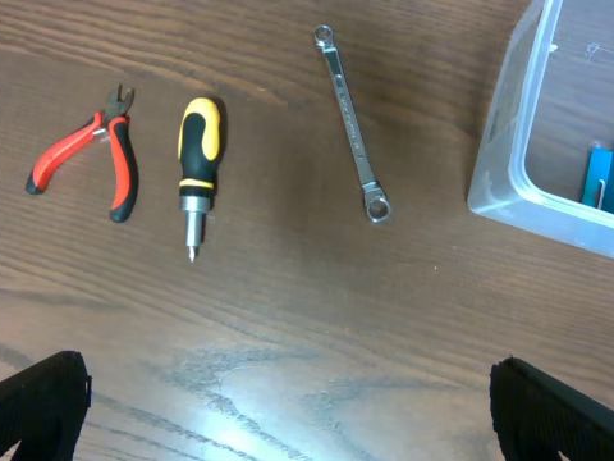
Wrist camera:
Does moving the yellow-and-black screwdriver located at [198, 149] a short way to the left in the image take it farther from the silver wrench located at [377, 205]?
Options: no | yes
yes
If the wrist camera were rolled a half turn about its viewing axis before the shot, which side of the silver wrench located at [377, 205] would the yellow-and-black screwdriver located at [198, 149] appear on, right or left?
Options: left | right
right
